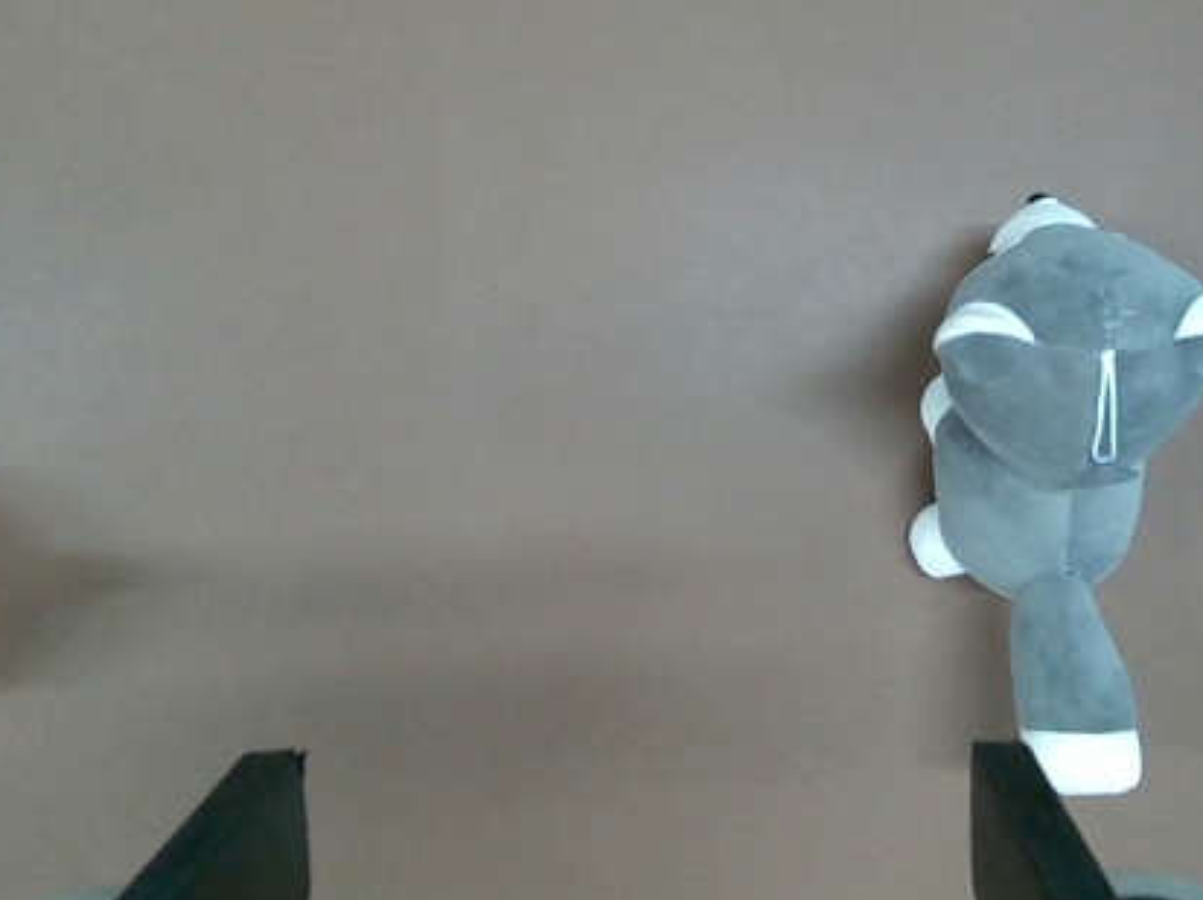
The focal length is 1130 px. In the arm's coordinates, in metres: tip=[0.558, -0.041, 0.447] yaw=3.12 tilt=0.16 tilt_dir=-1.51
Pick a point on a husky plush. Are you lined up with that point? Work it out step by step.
Husky plush: pixel (1079, 348)
Where the gripper would land: (699, 497)
Offset right in the image ≈ 0.161 m
Offset up in the image ≈ 0.072 m
Image right, in the arm's axes = (cos(yaw), sin(yaw)) = (cos(3.12), sin(3.12)) = (-1.000, 0.022)
Image up, in the arm's axes = (-sin(yaw), cos(yaw)) = (-0.022, -1.000)
Move = offset right × image right + offset up × image up = 0.161 × (-1.000, 0.022) + 0.072 × (-0.022, -1.000) = (-0.163, -0.068) m
Goal = tip + move = (0.558, -0.041) + (-0.163, -0.068) = (0.395, -0.109) m
Distance to move = √((-0.163)² + (-0.068)²) = 0.177 m
Lined up (within 0.02 m)? 0.177 ≥ 0.02, so no
